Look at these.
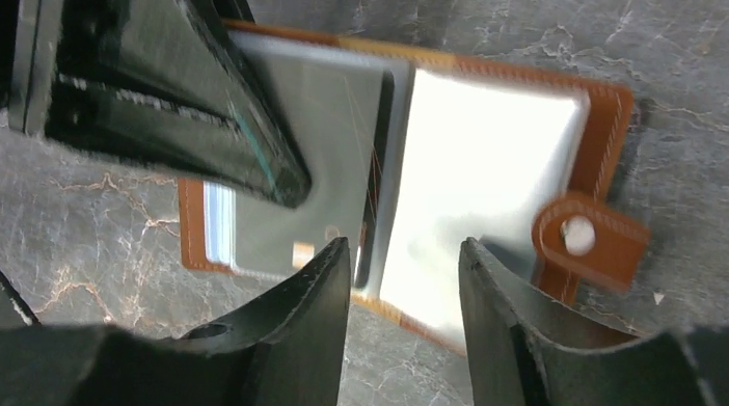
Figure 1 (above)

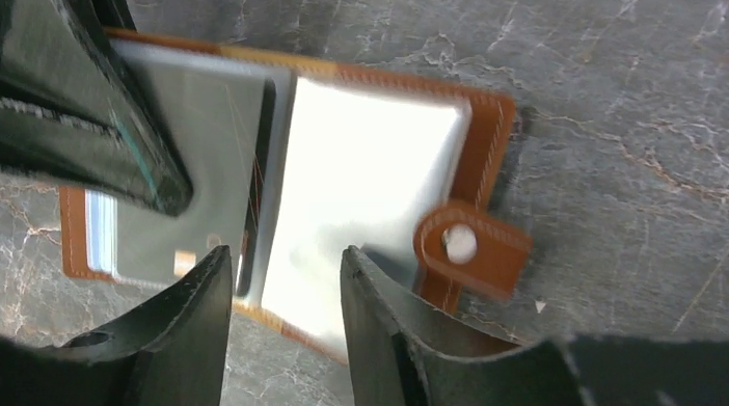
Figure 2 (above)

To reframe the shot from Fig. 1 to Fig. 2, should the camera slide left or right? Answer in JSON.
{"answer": "right"}
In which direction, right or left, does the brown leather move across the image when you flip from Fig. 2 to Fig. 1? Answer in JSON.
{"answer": "right"}
